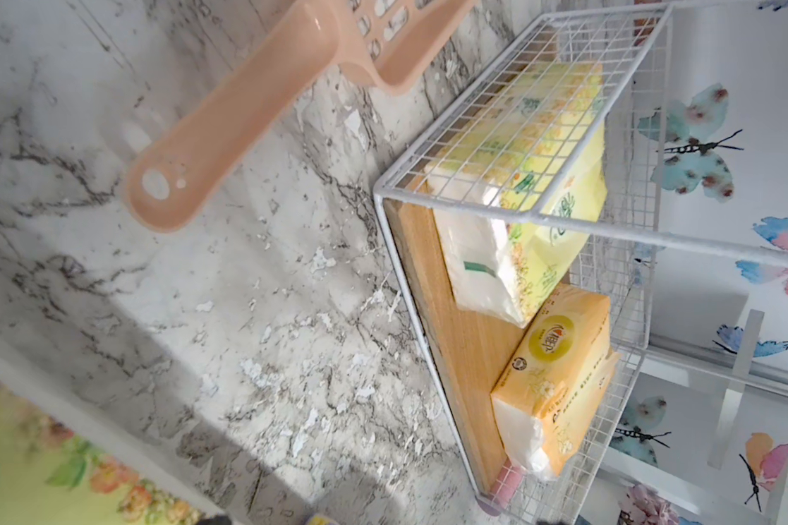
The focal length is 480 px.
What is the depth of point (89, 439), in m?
0.107
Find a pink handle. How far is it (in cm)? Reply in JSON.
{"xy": [175, 173], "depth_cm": 13.7}
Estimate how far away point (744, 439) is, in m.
0.708
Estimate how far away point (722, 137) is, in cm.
54.3
